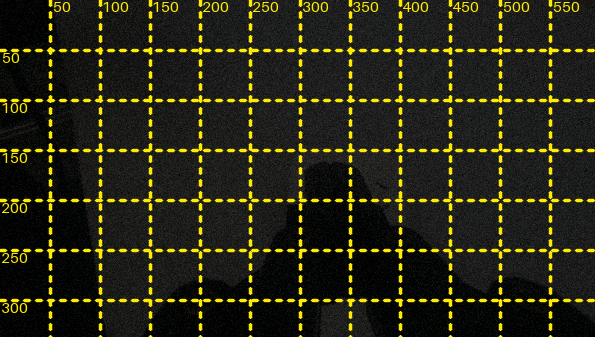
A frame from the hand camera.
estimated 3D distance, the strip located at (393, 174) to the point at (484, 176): 3.5 inches.
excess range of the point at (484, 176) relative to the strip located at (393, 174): 1.6 inches.
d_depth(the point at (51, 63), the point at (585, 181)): 35.4 inches.
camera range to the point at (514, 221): 7.8 inches.
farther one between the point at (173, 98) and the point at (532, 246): The point at (173, 98).
